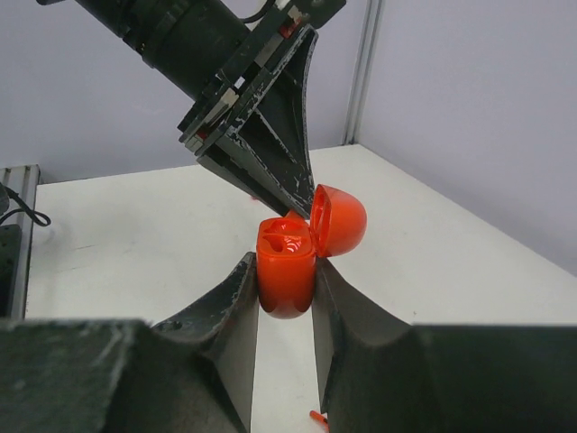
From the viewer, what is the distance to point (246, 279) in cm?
11.1

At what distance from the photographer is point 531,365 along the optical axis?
3.2 centimetres

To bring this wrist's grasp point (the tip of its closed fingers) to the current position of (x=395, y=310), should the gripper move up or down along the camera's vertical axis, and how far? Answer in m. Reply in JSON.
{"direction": "down", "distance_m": 0.097}

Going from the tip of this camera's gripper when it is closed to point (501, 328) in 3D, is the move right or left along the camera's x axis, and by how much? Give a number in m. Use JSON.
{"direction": "right", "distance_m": 0.022}

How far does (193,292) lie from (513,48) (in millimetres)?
621

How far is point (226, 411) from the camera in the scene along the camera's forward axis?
0.070m

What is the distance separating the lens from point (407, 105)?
0.781m

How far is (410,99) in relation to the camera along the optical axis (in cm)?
76.8

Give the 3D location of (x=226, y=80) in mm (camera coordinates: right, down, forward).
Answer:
(-34, -74, 187)

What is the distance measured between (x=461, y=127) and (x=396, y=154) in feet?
0.605

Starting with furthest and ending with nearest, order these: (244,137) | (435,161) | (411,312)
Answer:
(435,161), (411,312), (244,137)

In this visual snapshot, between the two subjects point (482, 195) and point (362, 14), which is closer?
point (482, 195)

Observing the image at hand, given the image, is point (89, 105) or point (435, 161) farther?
point (435, 161)

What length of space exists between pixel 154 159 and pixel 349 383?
2.567ft

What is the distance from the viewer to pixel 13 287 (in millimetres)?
401

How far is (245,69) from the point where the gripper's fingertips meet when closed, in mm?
113

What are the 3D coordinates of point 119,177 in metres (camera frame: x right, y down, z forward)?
(-0.318, -0.078, 0.651)

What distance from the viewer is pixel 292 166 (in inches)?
8.99

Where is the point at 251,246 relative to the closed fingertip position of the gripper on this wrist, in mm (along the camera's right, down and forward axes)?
(-55, 23, 364)

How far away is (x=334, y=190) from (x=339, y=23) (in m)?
0.799

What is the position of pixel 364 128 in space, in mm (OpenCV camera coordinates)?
(197, -238, 921)

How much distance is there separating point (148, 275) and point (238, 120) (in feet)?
1.048

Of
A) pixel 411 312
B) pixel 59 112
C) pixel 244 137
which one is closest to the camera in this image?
pixel 244 137

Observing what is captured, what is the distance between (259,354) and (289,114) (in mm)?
253

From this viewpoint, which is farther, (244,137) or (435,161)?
(435,161)

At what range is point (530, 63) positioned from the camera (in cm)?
54.7

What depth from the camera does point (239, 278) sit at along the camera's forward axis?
4.38 inches
